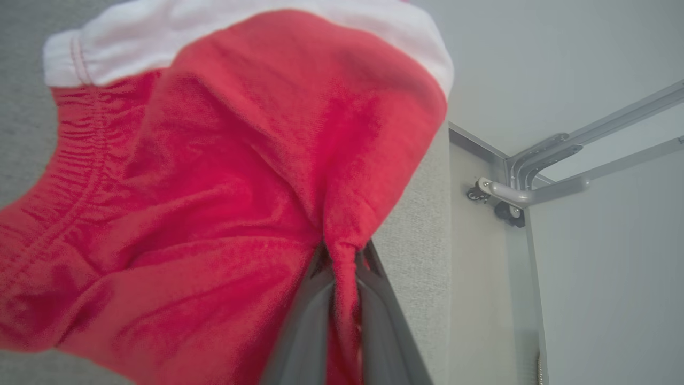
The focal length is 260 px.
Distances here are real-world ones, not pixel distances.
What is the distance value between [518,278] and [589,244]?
0.236 meters

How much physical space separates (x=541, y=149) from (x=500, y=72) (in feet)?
1.061

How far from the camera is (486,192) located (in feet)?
2.527

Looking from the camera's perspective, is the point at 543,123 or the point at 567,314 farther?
the point at 543,123

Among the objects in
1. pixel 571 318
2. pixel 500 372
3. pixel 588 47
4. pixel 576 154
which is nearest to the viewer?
pixel 588 47

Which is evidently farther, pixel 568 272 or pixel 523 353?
pixel 523 353

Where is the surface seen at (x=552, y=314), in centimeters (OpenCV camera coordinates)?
(55.7, 26.5, 67.6)

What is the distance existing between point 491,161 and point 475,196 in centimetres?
18.2

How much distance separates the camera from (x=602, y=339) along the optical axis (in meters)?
0.563

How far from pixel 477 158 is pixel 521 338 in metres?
0.576

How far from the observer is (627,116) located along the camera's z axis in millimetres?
619

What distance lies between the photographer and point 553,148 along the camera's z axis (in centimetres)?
75.3

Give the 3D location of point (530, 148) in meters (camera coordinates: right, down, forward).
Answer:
(0.585, -0.203, 0.798)

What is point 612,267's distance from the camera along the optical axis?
57.0cm

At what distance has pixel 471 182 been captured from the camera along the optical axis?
848 millimetres

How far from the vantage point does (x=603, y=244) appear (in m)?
0.594

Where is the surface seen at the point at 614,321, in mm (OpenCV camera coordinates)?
(601, 236, 547)

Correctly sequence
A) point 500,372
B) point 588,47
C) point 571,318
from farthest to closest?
point 500,372 → point 571,318 → point 588,47

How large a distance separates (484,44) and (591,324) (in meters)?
0.679

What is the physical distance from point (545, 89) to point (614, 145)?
29.5 centimetres

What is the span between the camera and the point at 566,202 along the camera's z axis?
689 mm

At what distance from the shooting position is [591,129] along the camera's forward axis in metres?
0.682
